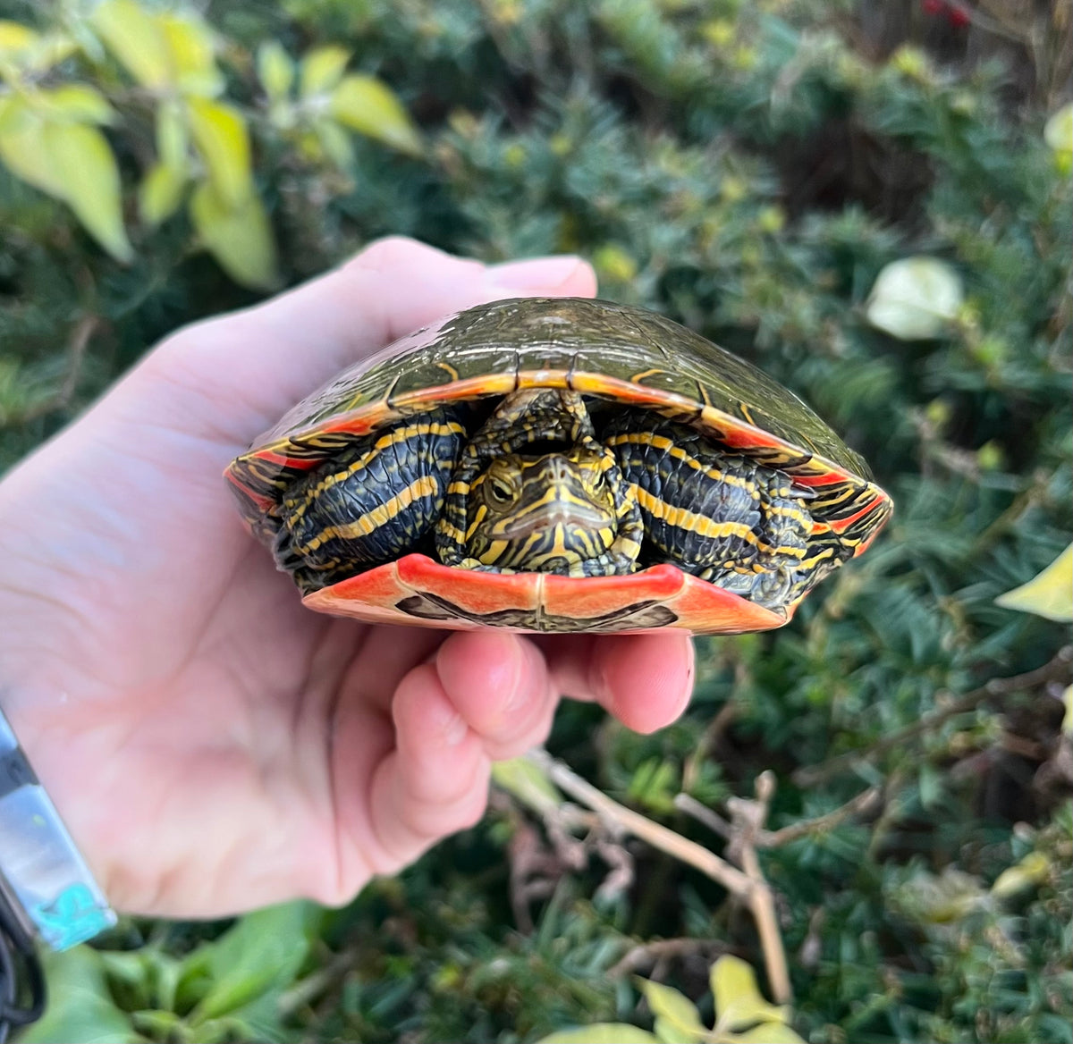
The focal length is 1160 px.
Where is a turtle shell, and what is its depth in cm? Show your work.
Position in the image: (595, 374)
Edges: (236, 459), (864, 465)
Apparent size = sqrt((864 - 236)^2 + (465 - 459)^2) = 628 px
Actual size: about 9.3 cm
Distance from the camera = focal length * actual size / apparent size = 1160 * 9.3 / 628 = 17.2 cm
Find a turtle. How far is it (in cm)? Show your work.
Position in the image: (558, 480)
Edges: (225, 475), (891, 501)
Apparent size = sqrt((891 - 225)^2 + (501 - 475)^2) = 667 px
Actual size: about 10.3 cm
Distance from the camera = focal length * actual size / apparent size = 1160 * 10.3 / 667 = 17.9 cm
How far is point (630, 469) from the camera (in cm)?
18.3
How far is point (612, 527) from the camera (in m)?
0.178
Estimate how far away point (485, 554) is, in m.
0.180
